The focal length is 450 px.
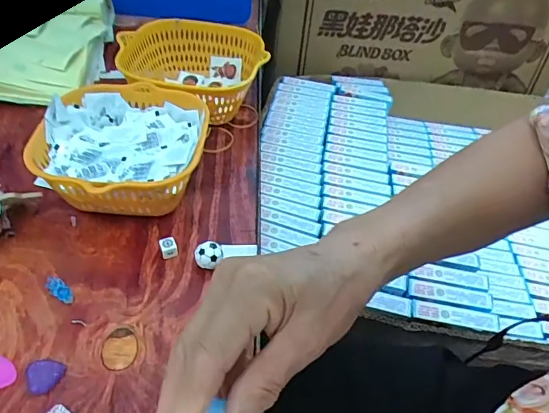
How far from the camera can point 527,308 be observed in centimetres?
56.4

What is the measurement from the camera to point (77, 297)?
0.331 m

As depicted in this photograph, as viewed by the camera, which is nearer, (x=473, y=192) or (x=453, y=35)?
(x=473, y=192)

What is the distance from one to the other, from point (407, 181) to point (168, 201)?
14.36 inches

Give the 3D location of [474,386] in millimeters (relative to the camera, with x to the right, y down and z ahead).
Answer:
(206, 185, 459)

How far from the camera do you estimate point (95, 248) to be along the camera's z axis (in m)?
0.365

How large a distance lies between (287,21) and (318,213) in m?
0.443

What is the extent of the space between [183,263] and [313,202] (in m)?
0.243

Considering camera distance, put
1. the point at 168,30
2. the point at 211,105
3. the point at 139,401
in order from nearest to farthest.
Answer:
the point at 139,401 → the point at 211,105 → the point at 168,30

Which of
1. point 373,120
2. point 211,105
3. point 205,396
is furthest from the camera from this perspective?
point 373,120

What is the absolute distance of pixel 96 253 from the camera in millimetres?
362

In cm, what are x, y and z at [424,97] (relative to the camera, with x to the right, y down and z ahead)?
(27.6, -19.9, 81.9)

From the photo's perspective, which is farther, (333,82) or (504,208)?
(333,82)

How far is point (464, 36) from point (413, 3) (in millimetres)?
119

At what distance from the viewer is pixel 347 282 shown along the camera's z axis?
0.236m

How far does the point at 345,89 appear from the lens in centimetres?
75.6

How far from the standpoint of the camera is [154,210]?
0.373 metres

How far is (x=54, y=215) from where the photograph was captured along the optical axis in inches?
15.20

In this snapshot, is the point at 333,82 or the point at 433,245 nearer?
the point at 433,245

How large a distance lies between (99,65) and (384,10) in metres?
0.453

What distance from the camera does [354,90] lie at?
2.472 ft

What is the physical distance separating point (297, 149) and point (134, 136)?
0.281 meters

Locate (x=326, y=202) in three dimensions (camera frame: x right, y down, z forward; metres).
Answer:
(0.067, -0.005, 0.571)
